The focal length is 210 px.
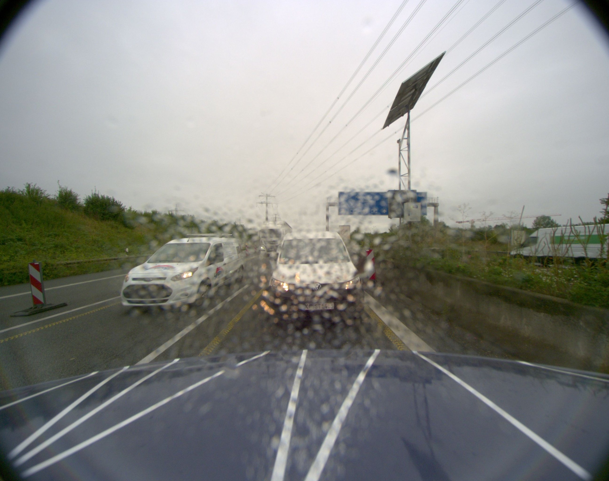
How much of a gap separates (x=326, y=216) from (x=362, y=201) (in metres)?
6.91

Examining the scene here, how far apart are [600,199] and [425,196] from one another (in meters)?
18.9

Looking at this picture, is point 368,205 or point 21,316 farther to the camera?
point 368,205

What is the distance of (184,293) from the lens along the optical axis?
4.82 metres

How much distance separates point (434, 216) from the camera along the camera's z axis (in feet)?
130

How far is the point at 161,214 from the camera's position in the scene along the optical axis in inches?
1476

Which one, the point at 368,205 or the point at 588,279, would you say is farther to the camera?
the point at 368,205

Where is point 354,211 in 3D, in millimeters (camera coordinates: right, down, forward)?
(8798, -5671, 38646)

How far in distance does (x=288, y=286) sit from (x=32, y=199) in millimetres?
28037

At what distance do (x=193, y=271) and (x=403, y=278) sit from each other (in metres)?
5.55

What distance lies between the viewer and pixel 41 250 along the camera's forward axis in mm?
14055

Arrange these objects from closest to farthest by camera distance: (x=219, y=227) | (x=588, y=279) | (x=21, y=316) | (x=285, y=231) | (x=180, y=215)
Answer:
(x=588, y=279)
(x=21, y=316)
(x=285, y=231)
(x=180, y=215)
(x=219, y=227)

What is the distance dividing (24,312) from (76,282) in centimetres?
549

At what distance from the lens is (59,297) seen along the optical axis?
718cm

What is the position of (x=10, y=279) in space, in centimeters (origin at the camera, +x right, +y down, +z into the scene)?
(-1259, 157, 913)

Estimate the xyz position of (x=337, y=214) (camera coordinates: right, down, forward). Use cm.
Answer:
(577, -517, 3864)

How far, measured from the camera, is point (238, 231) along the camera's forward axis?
2674 inches

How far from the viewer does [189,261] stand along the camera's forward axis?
7.11 metres

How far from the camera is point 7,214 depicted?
15.1 metres

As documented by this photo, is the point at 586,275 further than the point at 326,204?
No

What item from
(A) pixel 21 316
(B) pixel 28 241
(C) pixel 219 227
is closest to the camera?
(A) pixel 21 316

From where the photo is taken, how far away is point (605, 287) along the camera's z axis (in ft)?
6.84

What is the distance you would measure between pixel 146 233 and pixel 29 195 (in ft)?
33.0
